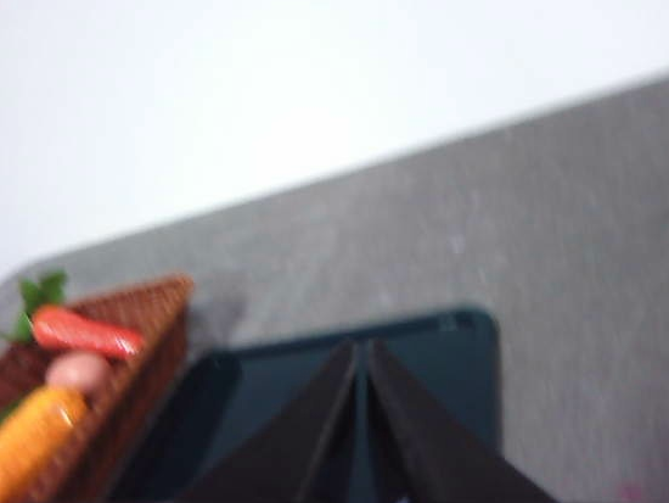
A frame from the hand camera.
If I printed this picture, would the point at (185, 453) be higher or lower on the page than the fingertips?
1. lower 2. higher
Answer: 1
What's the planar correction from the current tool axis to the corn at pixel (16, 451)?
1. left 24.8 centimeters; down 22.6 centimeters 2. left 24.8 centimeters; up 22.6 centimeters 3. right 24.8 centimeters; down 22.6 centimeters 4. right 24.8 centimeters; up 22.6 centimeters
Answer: 1
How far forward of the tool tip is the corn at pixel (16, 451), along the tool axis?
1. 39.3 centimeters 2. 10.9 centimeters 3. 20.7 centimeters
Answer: 3
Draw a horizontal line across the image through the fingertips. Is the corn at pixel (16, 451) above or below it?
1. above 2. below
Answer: 2
